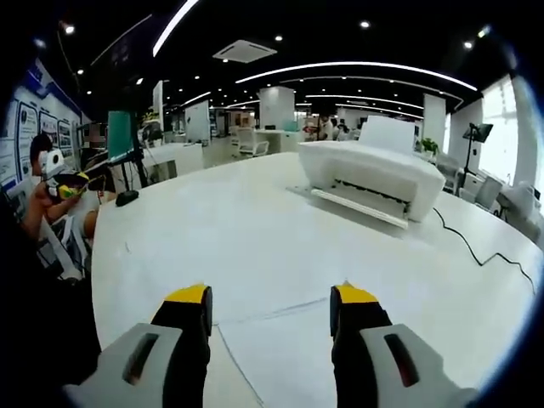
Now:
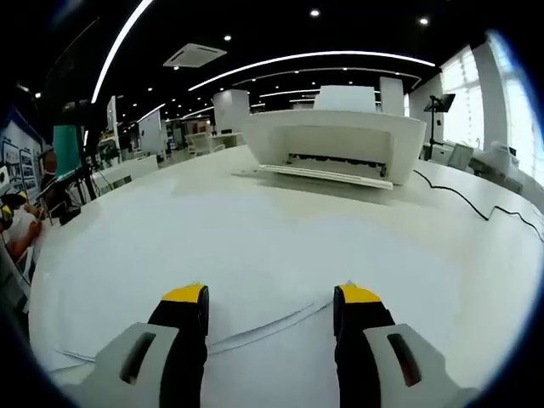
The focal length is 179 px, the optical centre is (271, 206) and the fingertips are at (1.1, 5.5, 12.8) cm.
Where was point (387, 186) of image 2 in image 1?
[404, 226]
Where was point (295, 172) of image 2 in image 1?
[336, 200]
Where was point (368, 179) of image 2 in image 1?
[391, 217]
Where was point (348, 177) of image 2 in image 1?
[376, 212]
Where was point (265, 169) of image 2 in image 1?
[313, 193]
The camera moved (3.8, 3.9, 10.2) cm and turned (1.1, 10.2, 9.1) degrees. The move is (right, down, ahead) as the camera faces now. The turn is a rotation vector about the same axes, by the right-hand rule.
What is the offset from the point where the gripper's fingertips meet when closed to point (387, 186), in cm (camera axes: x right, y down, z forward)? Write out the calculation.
In image 1: (404, 226)
Lens distortion: too large to triangulate
Depth ≈ 24.8 cm
Right of the camera ≈ 19.0 cm
Down from the camera ≈ -3.3 cm
From the fingertips = (right, down, depth) - fingertips = (19.0, -3.3, 24.8) - (1.1, 5.5, 12.8) = (17.9, -8.8, 12.0) cm
Would closing now pinch that exact spot? no
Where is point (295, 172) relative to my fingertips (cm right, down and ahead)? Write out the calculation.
In image 1: (336, 200)
Lens distortion: small
Without the rotation = (336, 200) rotated by (-1.1, -10.2, -9.1) degrees = (300, 196)
Shift in y = 196 - 172 = 24 px
Pixels from centre = 196 - 206 = -10 px
Depth = (focal length × move down - pixels from centre × move ahead) / shift = (179 × 3.9 - (-10) × 10.2) / 24 = (698.1 - (-102)) / 24 = 800.1 / 24 = 33.3 cm
Right of the camera ≈ 4.6 cm
Down from the camera ≈ -6.5 cm
From the fingertips = (right, down, depth) - fingertips = (4.6, -6.5, 33.3) - (1.1, 5.5, 12.8) = (3.5, -12.0, 20.5) cm
Would closing now pinch that exact spot? no
